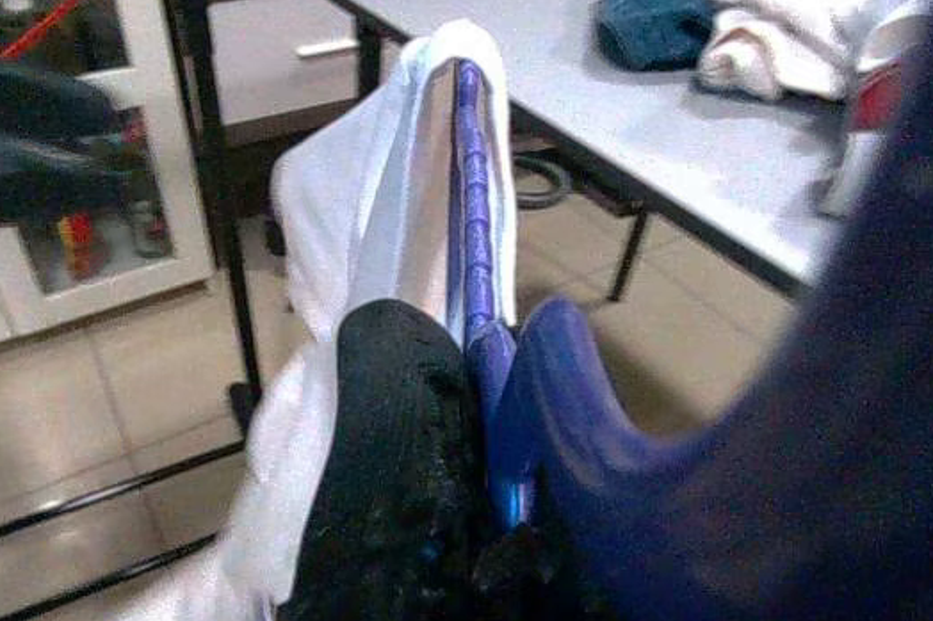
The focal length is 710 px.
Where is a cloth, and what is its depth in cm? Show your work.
Location: (652, 9)
Opposite edges: (595, 21), (712, 9)
Size in the image = √((712 - 595)² + (21 - 9)²) = 118 px
Real size ≈ 9.1 cm
Distance = focal length × real size / size in the image = 710 × 9.1 / 118 = 54.8 cm
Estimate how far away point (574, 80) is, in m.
0.561
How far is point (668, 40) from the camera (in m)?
0.570
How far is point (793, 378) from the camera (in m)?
0.064
